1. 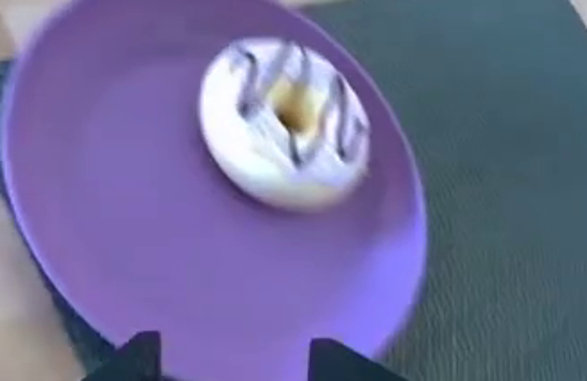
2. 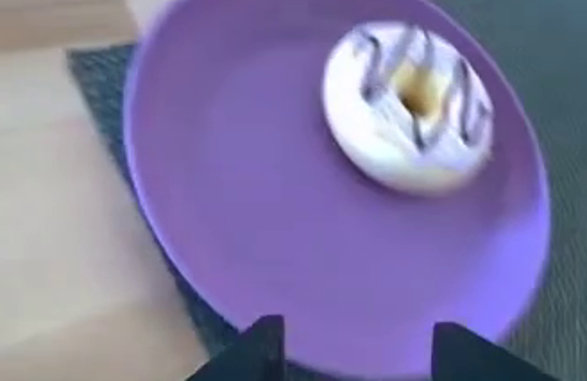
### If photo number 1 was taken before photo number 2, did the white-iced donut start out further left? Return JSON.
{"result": "yes"}

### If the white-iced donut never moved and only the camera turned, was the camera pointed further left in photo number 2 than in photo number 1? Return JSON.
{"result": "yes"}

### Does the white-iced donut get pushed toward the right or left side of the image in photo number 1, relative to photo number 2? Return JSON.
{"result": "left"}

